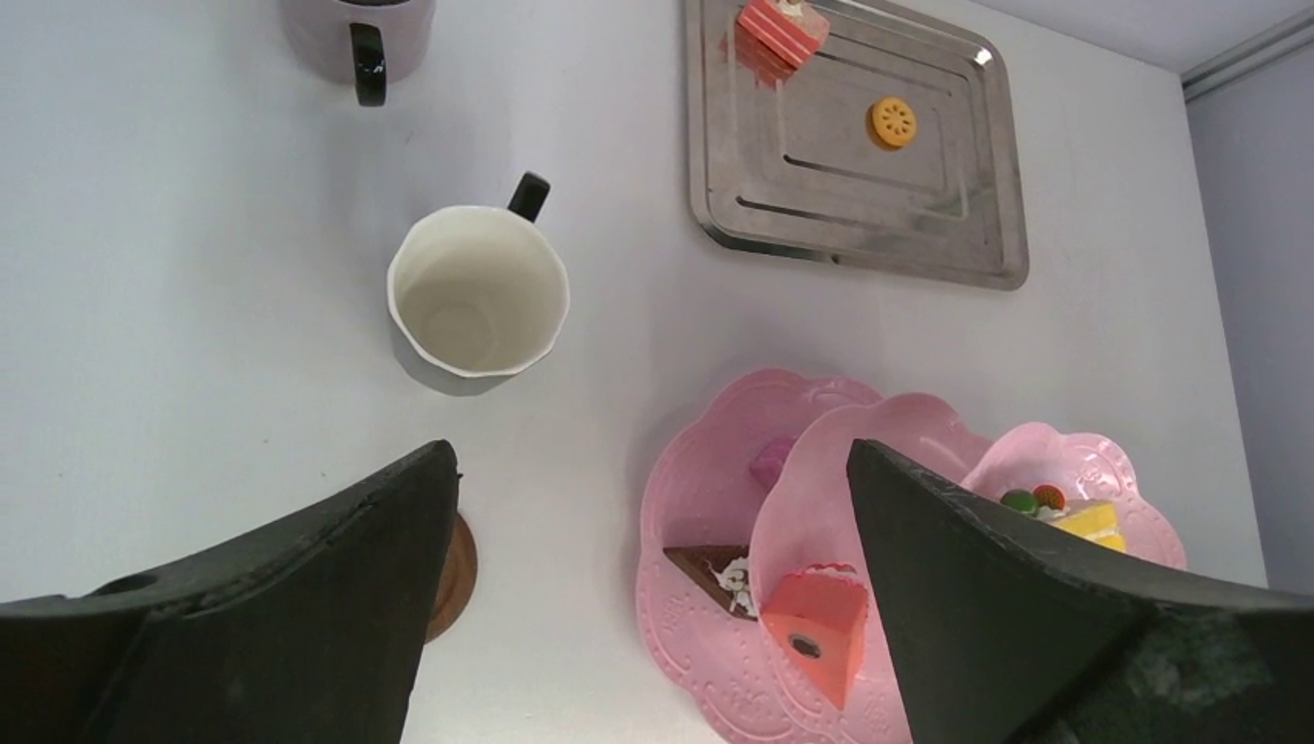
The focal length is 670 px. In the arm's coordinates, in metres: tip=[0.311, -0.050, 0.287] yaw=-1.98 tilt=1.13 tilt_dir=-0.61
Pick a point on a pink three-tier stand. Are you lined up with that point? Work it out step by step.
Pink three-tier stand: pixel (691, 502)
Going straight down, the gripper lands at: (480, 494)
Error right in the picture ≈ 0.136 m
Error up in the picture ≈ -0.005 m
Picture right, in the arm's axes = (cos(yaw), sin(yaw)) = (cos(-1.98), sin(-1.98)) = (-0.398, -0.917)
Picture up, in the arm's axes = (-sin(yaw), cos(yaw)) = (0.917, -0.398)
Move = error right · picture right + error up · picture up = 0.136 · (-0.398, -0.917) + (-0.005) · (0.917, -0.398) = (-0.059, -0.123) m
New position = tip + move = (0.311, -0.050) + (-0.059, -0.123) = (0.252, -0.173) m
Length of the move = √((-0.059)² + (-0.123)²) = 0.136 m
Lined up (within 0.02 m)? 0.136 ≥ 0.02, so no
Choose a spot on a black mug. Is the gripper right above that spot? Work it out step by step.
Black mug: pixel (471, 296)
Going straight down, the gripper lands at: (480, 494)
Error right in the picture ≈ -0.014 m
Error up in the picture ≈ 0.116 m
Picture right, in the arm's axes = (cos(yaw), sin(yaw)) = (cos(-1.98), sin(-1.98)) = (-0.398, -0.917)
Picture up, in the arm's axes = (-sin(yaw), cos(yaw)) = (0.917, -0.398)
Move = error right · picture right + error up · picture up = -0.014 · (-0.398, -0.917) + 0.116 · (0.917, -0.398) = (0.112, -0.033) m
New position = tip + move = (0.311, -0.050) + (0.112, -0.033) = (0.423, -0.083) m
Length of the move = √(0.112² + (-0.033)²) = 0.117 m
Lined up (within 0.02 m)? 0.117 ≥ 0.02, so no
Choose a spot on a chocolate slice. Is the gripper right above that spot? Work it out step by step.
Chocolate slice: pixel (715, 572)
Going straight down, the gripper lands at: (480, 494)
Error right in the picture ≈ 0.141 m
Error up in the picture ≈ -0.049 m
Picture right, in the arm's axes = (cos(yaw), sin(yaw)) = (cos(-1.98), sin(-1.98)) = (-0.398, -0.917)
Picture up, in the arm's axes = (-sin(yaw), cos(yaw)) = (0.917, -0.398)
Move = error right · picture right + error up · picture up = 0.141 · (-0.398, -0.917) + (-0.049) · (0.917, -0.398) = (-0.101, -0.110) m
New position = tip + move = (0.311, -0.050) + (-0.101, -0.110) = (0.210, -0.160) m
Length of the move = √((-0.101)² + (-0.110)²) = 0.149 m
Lined up (within 0.02 m)? 0.149 ≥ 0.02, so no
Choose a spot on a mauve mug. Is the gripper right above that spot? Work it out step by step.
Mauve mug: pixel (360, 31)
Going straight down, the gripper lands at: (480, 494)
Error right in the picture ≈ -0.084 m
Error up in the picture ≈ 0.231 m
Picture right, in the arm's axes = (cos(yaw), sin(yaw)) = (cos(-1.98), sin(-1.98)) = (-0.398, -0.917)
Picture up, in the arm's axes = (-sin(yaw), cos(yaw)) = (0.917, -0.398)
Move = error right · picture right + error up · picture up = -0.084 · (-0.398, -0.917) + 0.231 · (0.917, -0.398) = (0.245, -0.015) m
New position = tip + move = (0.311, -0.050) + (0.245, -0.015) = (0.556, -0.065) m
Length of the move = √(0.245² + (-0.015)²) = 0.245 m
Lined up (within 0.02 m)? 0.245 ≥ 0.02, so no
